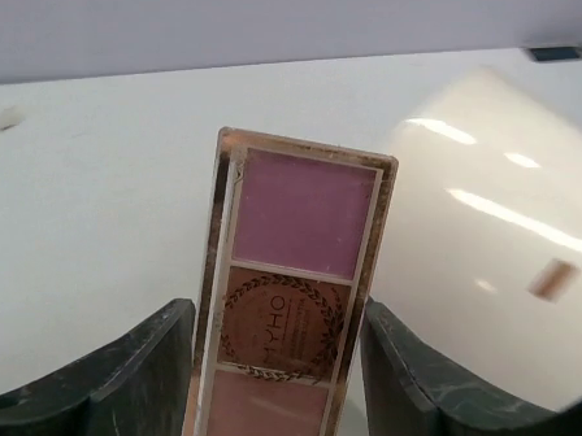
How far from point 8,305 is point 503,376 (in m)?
0.379

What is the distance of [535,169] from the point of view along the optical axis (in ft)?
0.870

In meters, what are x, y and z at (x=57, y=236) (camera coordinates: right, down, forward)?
(-0.210, 0.017, 0.459)

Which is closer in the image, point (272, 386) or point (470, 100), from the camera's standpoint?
point (272, 386)

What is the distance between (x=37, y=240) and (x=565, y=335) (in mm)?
418

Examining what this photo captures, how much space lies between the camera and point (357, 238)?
13.8 centimetres

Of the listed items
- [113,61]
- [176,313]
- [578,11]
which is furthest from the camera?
[578,11]

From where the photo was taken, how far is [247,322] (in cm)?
14.2

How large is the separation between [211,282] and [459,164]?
170 mm

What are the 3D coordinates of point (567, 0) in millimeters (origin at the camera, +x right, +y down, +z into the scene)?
(399, -314, 751)

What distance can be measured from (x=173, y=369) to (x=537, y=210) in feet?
0.720

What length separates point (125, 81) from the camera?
58.2 centimetres

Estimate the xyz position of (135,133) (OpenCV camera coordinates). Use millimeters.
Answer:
(-163, -89, 544)

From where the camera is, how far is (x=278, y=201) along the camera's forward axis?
14.1 centimetres

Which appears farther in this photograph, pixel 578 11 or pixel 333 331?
pixel 578 11

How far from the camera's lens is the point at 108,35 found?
544 millimetres

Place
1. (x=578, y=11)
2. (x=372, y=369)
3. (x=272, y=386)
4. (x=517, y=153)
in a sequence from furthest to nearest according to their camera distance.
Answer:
(x=578, y=11) > (x=517, y=153) > (x=272, y=386) > (x=372, y=369)

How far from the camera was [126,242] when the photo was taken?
0.470 metres

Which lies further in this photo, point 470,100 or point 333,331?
point 470,100

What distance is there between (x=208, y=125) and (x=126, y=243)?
0.564 feet

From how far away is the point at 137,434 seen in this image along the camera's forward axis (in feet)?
0.215

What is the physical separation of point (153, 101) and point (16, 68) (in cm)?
14.0

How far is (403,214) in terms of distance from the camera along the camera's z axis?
0.262 m
